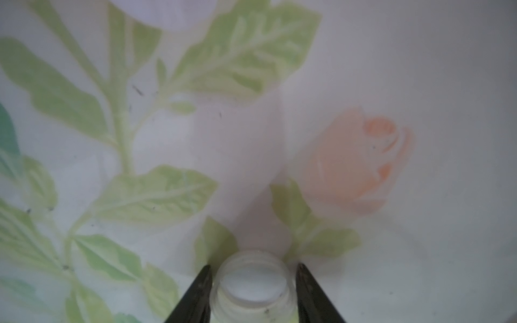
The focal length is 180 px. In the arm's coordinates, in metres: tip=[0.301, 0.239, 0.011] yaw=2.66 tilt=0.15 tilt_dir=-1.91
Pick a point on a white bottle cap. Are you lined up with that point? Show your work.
White bottle cap: at (253, 287)
Where the gripper would land: (254, 271)
Offset right in the picture ≈ -0.001 m
Offset up in the picture ≈ -0.007 m
Picture right, in the arm's axes = (cos(yaw), sin(yaw)) = (cos(2.66), sin(2.66)) = (-0.886, 0.463)
Picture up, in the arm's axes = (-sin(yaw), cos(yaw)) = (-0.463, -0.886)
Move = offset right × picture right + offset up × picture up = -0.001 × (-0.886, 0.463) + (-0.007) × (-0.463, -0.886) = (0.004, 0.006) m
New position = tip + move = (0.301, 0.239) + (0.004, 0.006) = (0.305, 0.245) m
Length of the move = √(0.004² + 0.006²) = 0.007 m
Lined up (within 0.02 m)? 0.007 < 0.02, so yes
